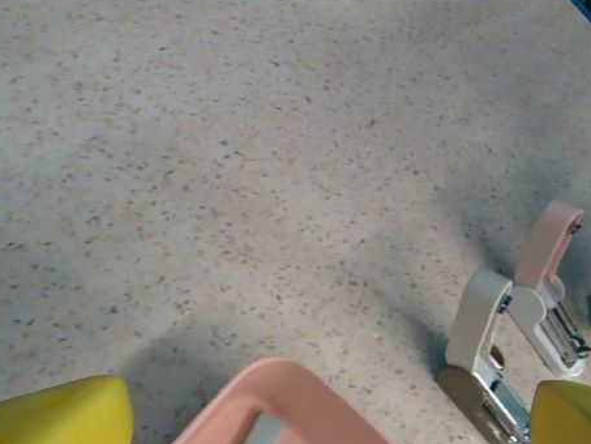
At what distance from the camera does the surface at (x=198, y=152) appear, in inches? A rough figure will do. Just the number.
11

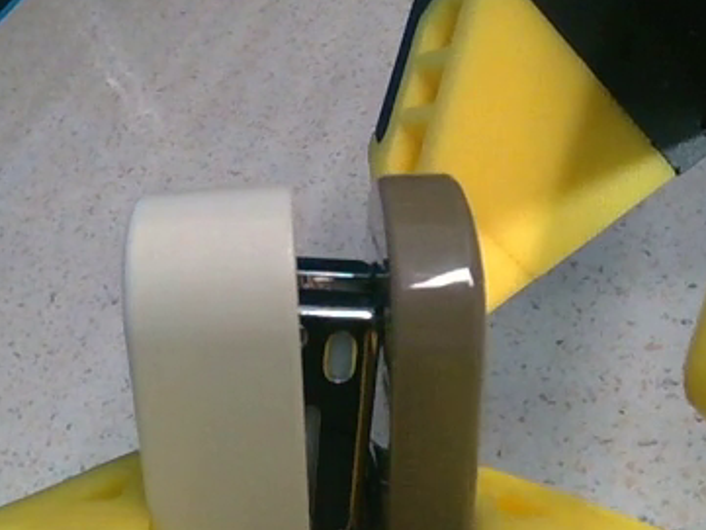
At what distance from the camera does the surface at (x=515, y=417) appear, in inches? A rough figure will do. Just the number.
12

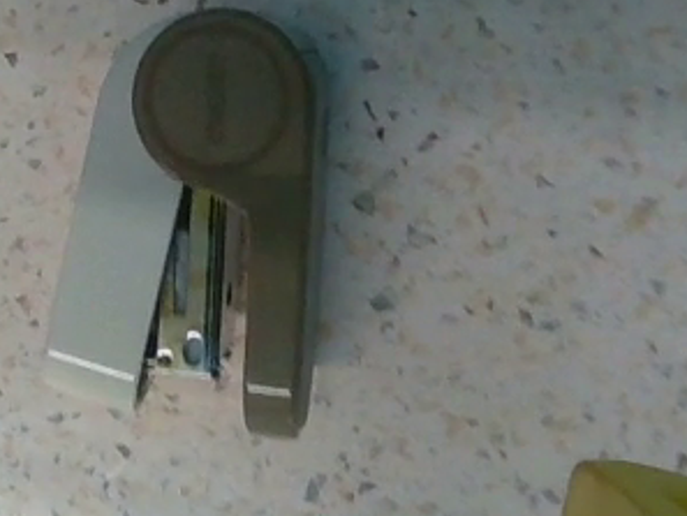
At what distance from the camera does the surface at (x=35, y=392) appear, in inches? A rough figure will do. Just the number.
6

